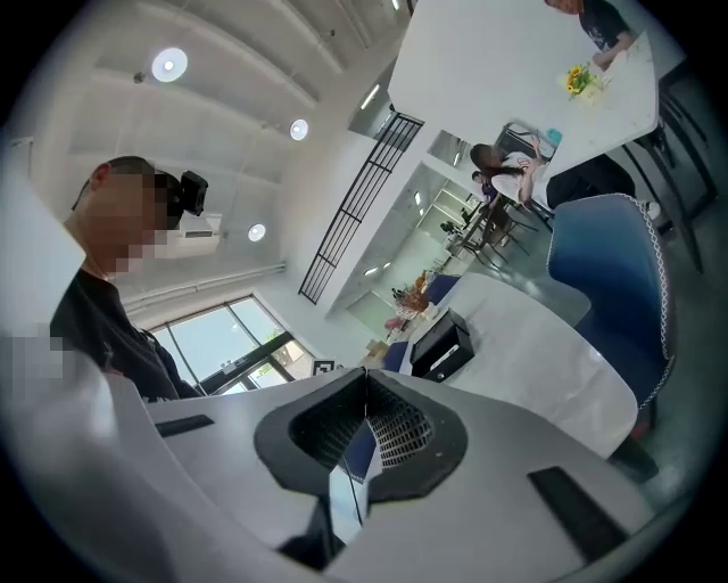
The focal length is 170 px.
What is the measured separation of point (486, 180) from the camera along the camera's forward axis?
7.345 ft

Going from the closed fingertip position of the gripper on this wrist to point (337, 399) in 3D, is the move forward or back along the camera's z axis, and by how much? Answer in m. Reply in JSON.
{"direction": "back", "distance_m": 0.030}

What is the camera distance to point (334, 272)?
16.088 feet

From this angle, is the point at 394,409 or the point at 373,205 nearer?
the point at 394,409

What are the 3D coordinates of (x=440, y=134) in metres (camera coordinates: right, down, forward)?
(1.673, -3.430, 2.976)

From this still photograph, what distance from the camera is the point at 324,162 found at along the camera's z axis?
13.022 ft

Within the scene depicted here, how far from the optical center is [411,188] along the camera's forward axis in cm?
388.6

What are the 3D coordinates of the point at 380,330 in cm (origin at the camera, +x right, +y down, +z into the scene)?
(47.0, 152.8, 580.9)

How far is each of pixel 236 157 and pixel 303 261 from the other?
10.777ft

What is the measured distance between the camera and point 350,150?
3745 millimetres

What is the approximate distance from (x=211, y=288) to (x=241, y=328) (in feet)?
4.352

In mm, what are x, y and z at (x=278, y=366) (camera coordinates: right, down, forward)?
(-2018, 1814, 3467)

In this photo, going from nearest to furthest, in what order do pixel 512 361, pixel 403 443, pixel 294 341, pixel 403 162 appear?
pixel 403 443 → pixel 512 361 → pixel 403 162 → pixel 294 341

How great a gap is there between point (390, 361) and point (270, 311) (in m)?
4.396

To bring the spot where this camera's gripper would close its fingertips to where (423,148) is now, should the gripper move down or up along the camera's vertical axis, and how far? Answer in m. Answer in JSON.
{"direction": "up", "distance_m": 3.181}

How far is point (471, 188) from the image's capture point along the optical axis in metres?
3.113

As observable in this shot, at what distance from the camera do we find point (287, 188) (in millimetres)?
4405

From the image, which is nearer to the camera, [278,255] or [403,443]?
[403,443]

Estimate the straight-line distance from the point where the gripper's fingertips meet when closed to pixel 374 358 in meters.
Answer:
4.111

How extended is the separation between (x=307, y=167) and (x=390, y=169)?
2300mm

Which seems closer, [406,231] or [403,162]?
[403,162]

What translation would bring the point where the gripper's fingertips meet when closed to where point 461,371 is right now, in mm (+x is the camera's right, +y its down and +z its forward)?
(276, 190, 320)

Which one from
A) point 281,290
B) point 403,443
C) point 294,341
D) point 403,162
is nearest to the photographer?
point 403,443

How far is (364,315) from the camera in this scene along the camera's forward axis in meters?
5.997

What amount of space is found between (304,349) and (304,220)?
356.9 centimetres

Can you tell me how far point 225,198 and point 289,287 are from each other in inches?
123.85

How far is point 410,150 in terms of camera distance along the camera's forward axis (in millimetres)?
3311
